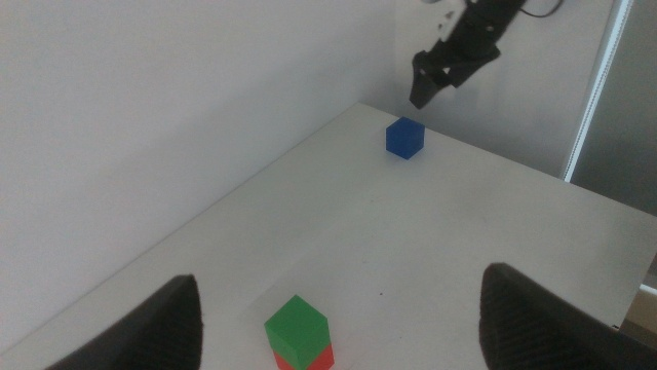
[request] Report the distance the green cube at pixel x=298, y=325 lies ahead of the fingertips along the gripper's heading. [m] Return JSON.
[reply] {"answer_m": 0.314}
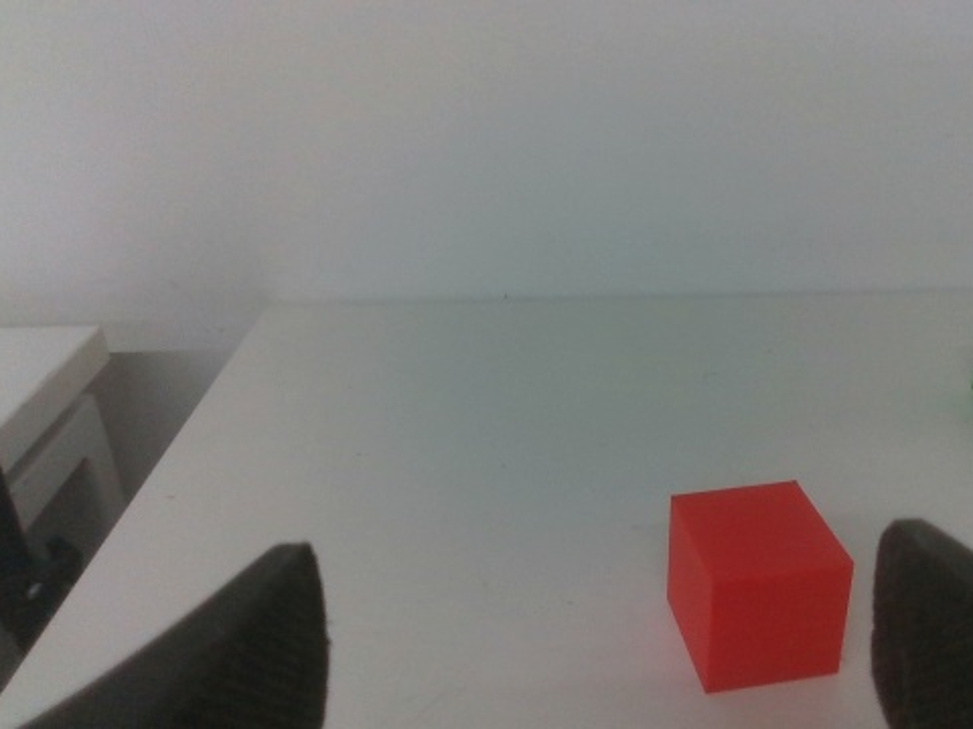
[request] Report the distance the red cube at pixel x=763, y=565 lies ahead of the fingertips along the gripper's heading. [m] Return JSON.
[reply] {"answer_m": 0.166}
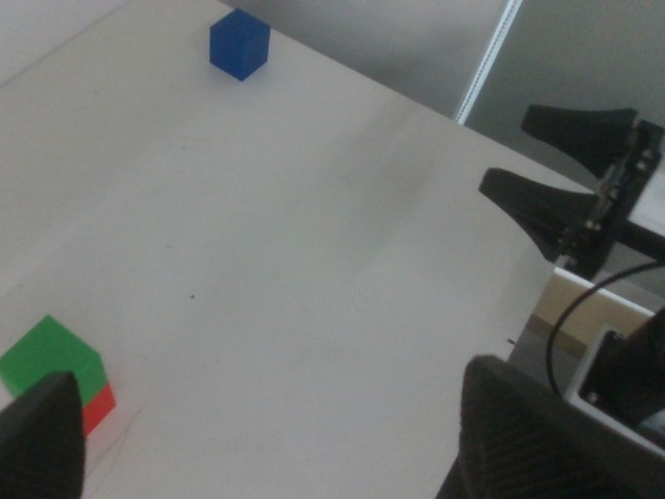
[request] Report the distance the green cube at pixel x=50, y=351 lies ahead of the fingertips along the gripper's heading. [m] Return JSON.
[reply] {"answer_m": 0.280}
